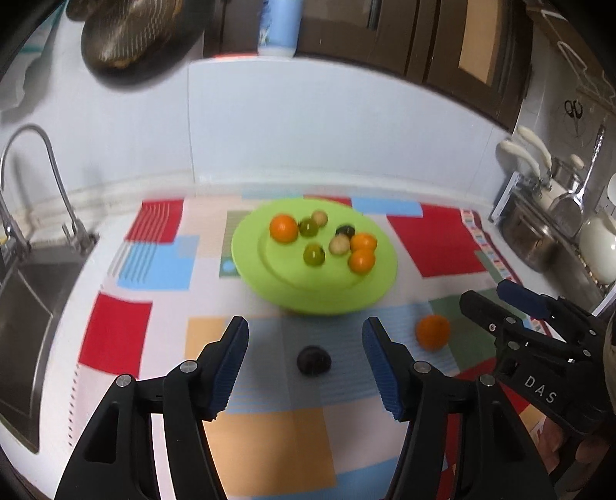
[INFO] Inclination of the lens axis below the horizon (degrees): 42
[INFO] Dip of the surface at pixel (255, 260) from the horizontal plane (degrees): 19
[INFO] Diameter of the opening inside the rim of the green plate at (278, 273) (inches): 8
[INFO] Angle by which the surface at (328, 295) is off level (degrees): 18
